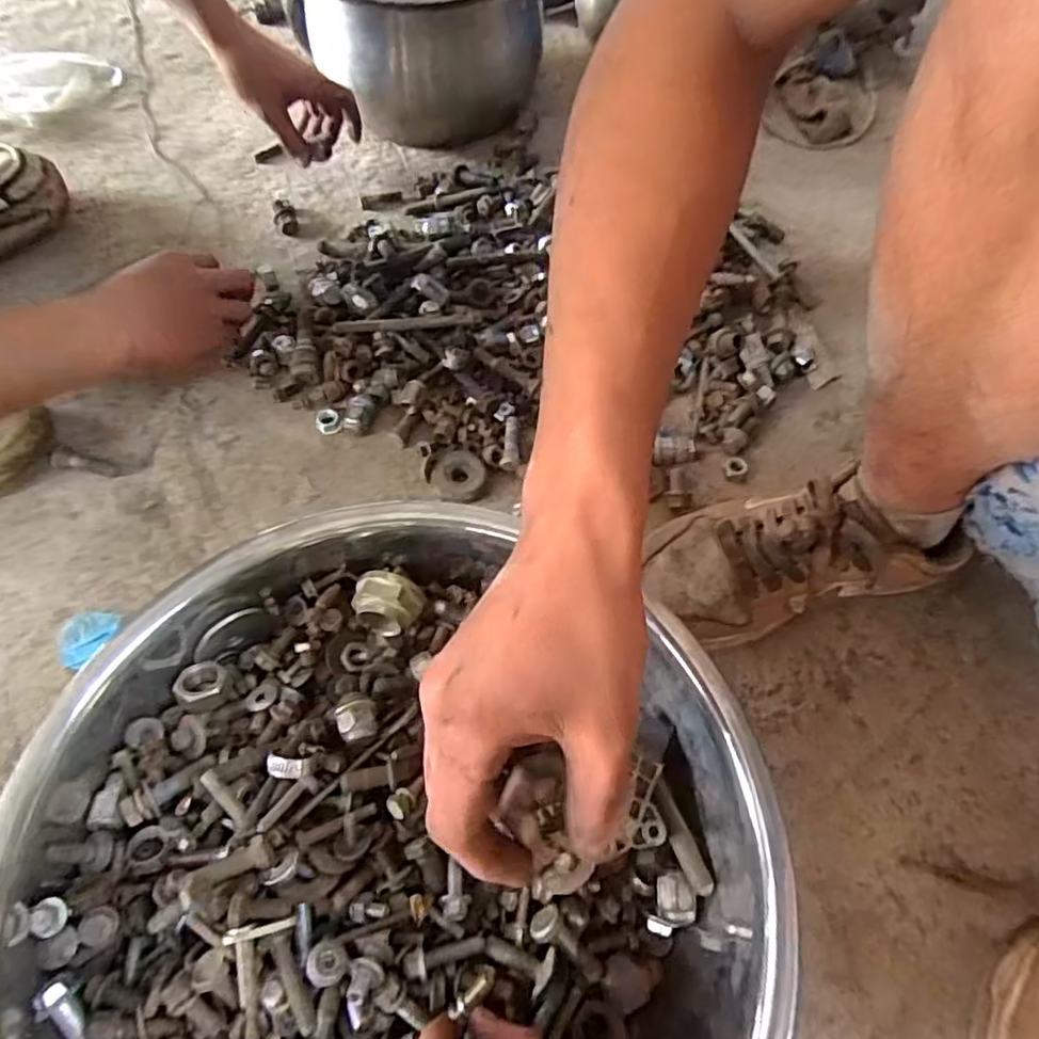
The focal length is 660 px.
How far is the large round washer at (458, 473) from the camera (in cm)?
52.8
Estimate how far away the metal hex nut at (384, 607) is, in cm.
38.8
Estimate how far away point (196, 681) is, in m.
0.36
